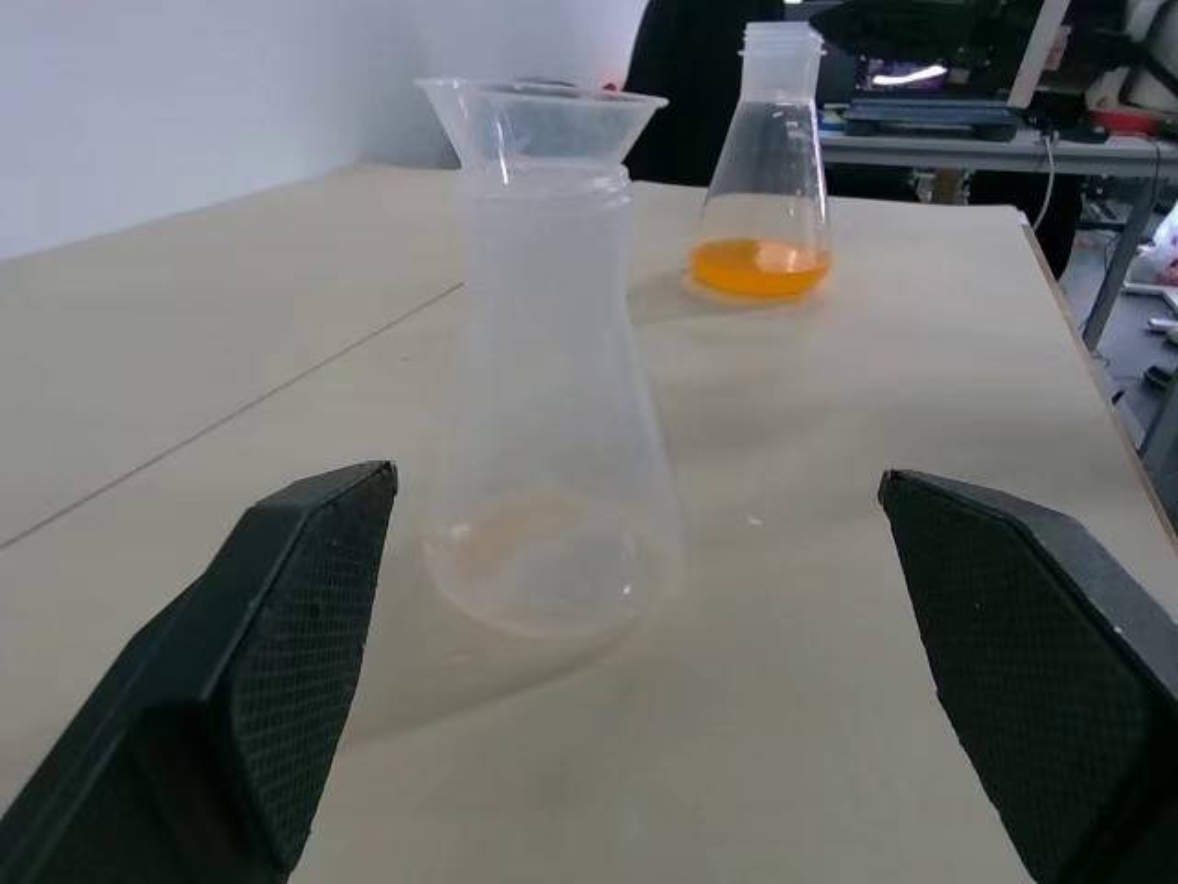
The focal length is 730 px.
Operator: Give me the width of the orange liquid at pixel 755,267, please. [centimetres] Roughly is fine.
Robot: about 4 cm
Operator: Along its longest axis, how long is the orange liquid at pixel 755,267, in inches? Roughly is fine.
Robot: about 3 in
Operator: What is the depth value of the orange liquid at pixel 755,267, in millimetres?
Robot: about 462 mm
